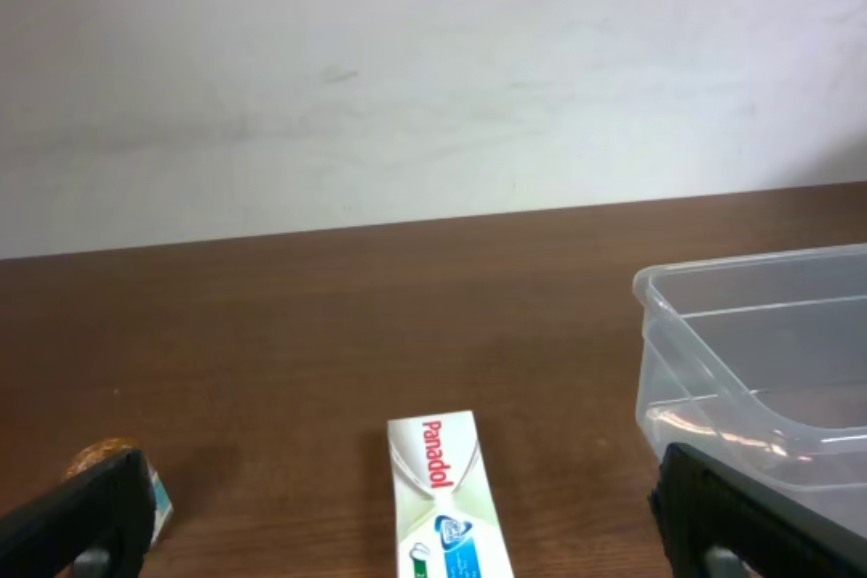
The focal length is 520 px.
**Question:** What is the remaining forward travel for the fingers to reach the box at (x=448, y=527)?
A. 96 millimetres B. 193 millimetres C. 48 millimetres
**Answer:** A

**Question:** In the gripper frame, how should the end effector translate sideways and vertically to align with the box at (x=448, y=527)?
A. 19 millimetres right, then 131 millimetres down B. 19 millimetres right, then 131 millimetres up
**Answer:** A

